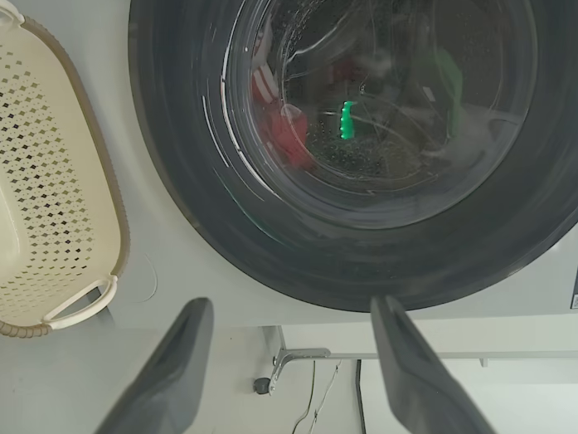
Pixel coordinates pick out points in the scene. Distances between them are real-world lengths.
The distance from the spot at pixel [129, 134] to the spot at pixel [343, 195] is 23.3 cm.
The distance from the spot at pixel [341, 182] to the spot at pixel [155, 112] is 20.4 cm.
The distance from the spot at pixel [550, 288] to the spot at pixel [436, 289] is 12.0 cm.
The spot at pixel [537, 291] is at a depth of 41.5 cm.
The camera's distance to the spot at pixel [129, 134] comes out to 41.4 cm.
